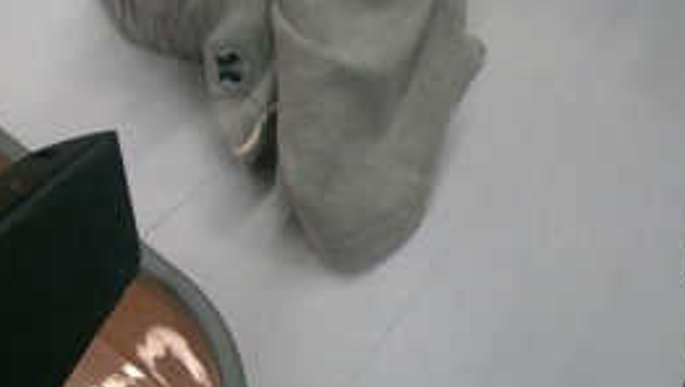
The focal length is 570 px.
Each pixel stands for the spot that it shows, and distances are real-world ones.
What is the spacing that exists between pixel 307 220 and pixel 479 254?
7.7 cm

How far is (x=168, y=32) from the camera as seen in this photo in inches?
9.34

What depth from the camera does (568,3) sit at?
330 millimetres

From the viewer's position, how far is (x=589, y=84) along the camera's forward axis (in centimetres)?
29.8

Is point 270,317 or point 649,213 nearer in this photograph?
point 270,317

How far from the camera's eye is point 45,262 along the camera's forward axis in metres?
0.070

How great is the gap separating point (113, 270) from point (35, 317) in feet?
0.053

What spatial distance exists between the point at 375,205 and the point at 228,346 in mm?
109

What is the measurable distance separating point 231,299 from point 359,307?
0.047 m

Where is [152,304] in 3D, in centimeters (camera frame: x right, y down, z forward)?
(-4.2, 2.5, 12.9)

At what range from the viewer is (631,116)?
29.2 cm

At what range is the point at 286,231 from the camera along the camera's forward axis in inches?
8.79

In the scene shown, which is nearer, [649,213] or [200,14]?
[200,14]

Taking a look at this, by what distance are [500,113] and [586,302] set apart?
9.9 cm

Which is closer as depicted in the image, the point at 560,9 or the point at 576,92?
the point at 576,92

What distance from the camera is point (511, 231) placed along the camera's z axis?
241 millimetres

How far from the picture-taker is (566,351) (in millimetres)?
218

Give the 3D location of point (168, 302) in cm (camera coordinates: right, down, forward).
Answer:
(-3.6, 2.2, 11.9)

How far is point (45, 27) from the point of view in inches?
10.04

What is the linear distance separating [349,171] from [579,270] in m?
0.112

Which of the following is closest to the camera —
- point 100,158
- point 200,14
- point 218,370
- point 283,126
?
point 100,158

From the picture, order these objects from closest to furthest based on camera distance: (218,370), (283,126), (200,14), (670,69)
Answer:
(218,370), (283,126), (200,14), (670,69)

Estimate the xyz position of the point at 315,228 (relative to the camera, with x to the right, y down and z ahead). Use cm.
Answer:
(-1.0, 1.3, 20.4)
